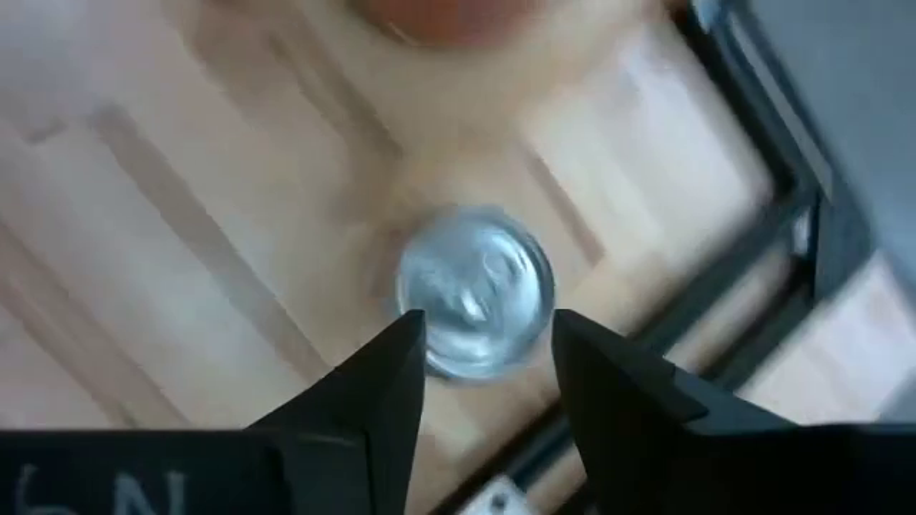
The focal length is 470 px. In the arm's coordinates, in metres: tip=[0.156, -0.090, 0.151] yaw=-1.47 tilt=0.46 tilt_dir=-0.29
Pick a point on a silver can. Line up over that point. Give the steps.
Silver can: pixel (478, 351)
Going straight down, the gripper lands at: (421, 303)
Gap right in the image ≈ 0.004 m
Gap up in the image ≈ -0.009 m
Image right, in the arm's axes = (cos(yaw), sin(yaw)) = (cos(-1.47), sin(-1.47)) = (0.101, -0.995)
Image up, in the arm's axes = (-sin(yaw), cos(yaw)) = (0.995, 0.101)
Move = gap right × image right + gap up × image up = 0.004 × (0.101, -0.995) + (-0.009) × (0.995, 0.101) = (-0.009, -0.005) m
Goal = tip + move = (0.156, -0.090) + (-0.009, -0.005) = (0.147, -0.095) m
Distance to move = √((-0.009)² + (-0.005)²) = 0.010 m
Already lined up (within 0.02 m)? 0.010 < 0.02, so yes
